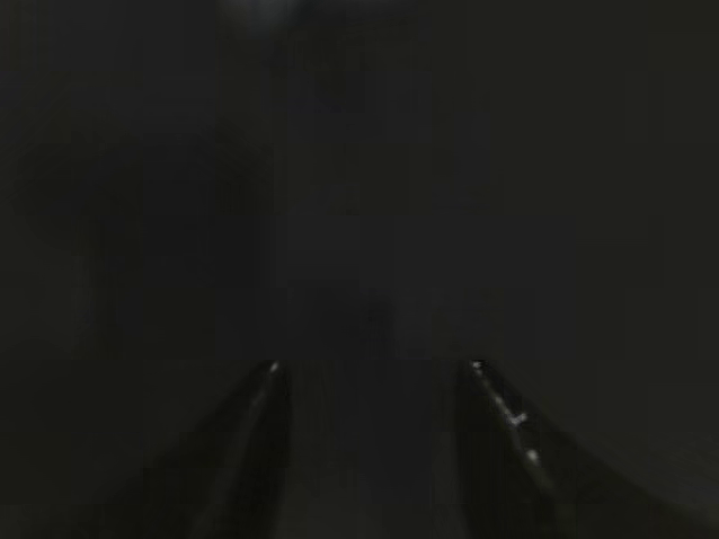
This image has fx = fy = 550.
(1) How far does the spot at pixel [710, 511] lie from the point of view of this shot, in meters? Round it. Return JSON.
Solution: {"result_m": 0.16}
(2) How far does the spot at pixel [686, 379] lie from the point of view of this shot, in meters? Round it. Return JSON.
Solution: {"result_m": 0.16}
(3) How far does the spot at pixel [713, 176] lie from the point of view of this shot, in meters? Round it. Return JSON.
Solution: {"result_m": 0.16}
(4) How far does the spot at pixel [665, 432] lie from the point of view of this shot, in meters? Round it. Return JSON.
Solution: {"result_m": 0.16}
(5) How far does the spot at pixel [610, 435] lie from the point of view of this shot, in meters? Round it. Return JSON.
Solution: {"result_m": 0.16}
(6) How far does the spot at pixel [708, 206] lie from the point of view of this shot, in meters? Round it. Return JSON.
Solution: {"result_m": 0.16}
